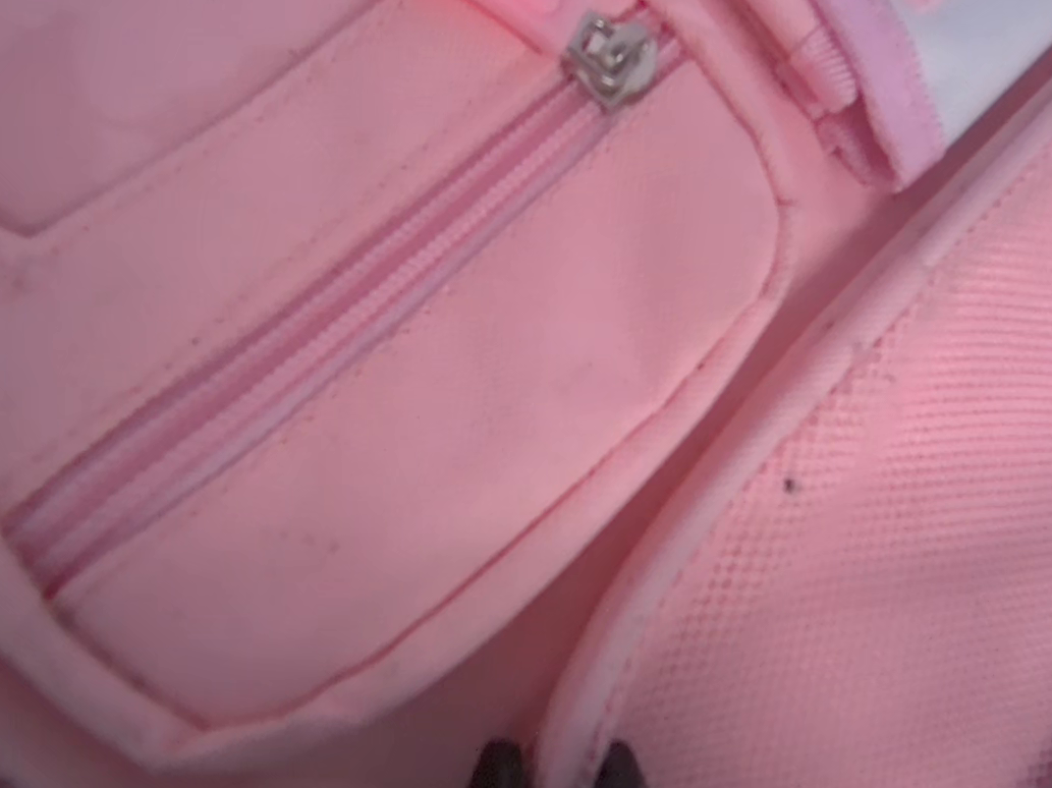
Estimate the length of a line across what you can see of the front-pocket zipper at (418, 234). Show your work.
True span ≈ 10.4 cm
Opposite edges: (30, 572), (653, 31)
Apparent span = √((653 - 30)² + (572 - 31)²) = 825 px
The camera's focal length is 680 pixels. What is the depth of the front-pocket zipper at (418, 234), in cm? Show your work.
Depth = focal length × true span / apparent span = 680 × 10.4 / 825 = 8.6 cm
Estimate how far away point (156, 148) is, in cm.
8.4
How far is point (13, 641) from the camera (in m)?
0.07
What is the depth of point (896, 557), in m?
0.11
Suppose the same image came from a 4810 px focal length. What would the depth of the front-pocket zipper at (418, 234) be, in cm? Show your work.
Depth = focal length × true span / apparent span = 4810 × 10.4 / 825 = 60.6 cm
